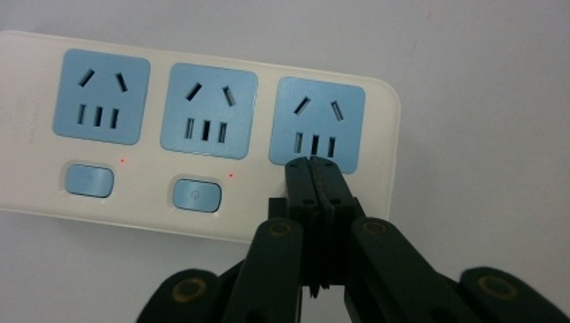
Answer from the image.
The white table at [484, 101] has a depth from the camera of 144 mm.
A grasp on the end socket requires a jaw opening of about 34 mm.
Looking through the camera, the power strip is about 112 mm away.
